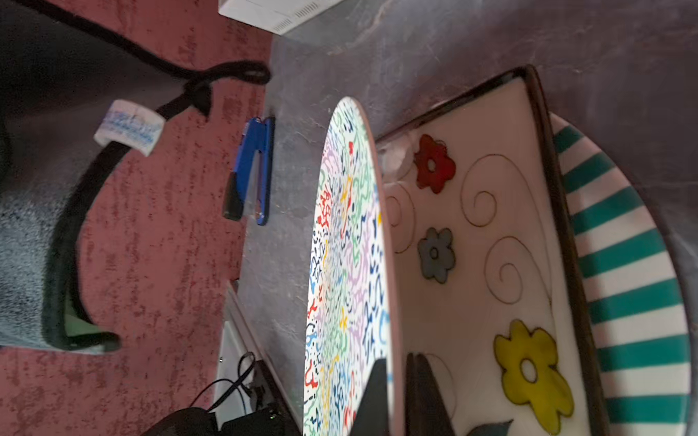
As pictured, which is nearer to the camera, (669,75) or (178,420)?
(669,75)

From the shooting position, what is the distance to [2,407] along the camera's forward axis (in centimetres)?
63.2

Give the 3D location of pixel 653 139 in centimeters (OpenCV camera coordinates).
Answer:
(14.1, -3.3, 14.0)

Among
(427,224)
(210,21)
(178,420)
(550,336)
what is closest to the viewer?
(550,336)

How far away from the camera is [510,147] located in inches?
7.13

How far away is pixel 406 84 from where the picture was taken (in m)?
0.287

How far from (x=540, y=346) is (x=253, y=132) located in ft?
1.558

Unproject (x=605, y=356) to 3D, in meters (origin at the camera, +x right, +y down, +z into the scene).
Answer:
(0.126, 0.063, 0.161)

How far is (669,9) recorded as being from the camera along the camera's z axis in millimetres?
131

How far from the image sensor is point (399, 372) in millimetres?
80

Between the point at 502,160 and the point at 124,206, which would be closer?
the point at 502,160

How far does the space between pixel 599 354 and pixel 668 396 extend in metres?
0.030

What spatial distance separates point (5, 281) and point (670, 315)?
0.307 m

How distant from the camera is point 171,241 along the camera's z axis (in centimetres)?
66.5

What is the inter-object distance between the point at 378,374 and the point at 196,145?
0.624 metres

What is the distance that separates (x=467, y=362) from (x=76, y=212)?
0.228m

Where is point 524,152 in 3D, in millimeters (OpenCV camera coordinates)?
(95, -33, 173)

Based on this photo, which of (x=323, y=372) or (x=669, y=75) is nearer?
(x=669, y=75)

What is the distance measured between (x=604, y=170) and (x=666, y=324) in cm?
6.7

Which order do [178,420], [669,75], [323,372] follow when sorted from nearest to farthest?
1. [669,75]
2. [323,372]
3. [178,420]

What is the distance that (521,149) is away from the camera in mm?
175

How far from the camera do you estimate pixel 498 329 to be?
201 mm

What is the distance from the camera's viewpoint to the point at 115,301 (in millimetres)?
656
